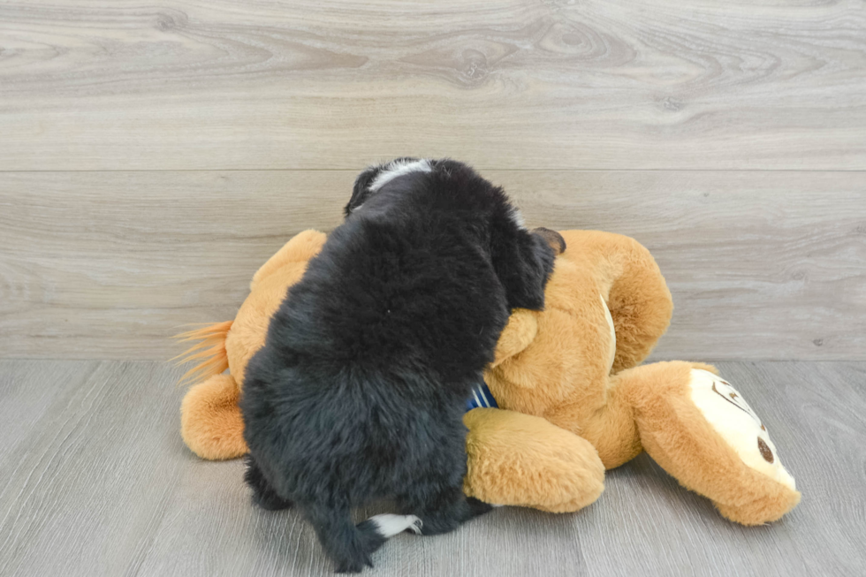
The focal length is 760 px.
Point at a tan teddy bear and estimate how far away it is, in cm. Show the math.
Pixel: (548, 390)
Endpoints: (186, 337), (764, 429)
Size in pixels = √((764 - 186)² + (429 - 337)²) = 585 px
True size ≈ 46.0 cm
Depth = focal length × true size / size in pixels = 760 × 46.0 / 585 = 59.8 cm
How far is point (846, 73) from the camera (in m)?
0.71
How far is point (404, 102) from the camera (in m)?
0.72
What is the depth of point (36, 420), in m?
0.73
